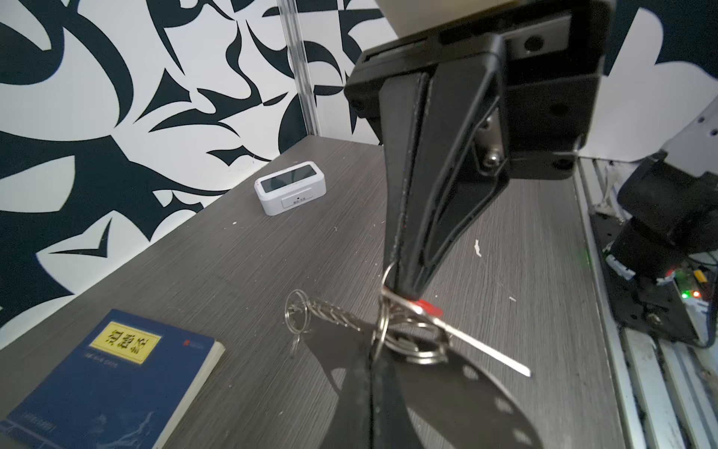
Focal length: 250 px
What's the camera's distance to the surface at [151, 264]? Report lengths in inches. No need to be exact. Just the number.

17

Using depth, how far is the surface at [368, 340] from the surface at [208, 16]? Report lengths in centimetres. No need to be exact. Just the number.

69

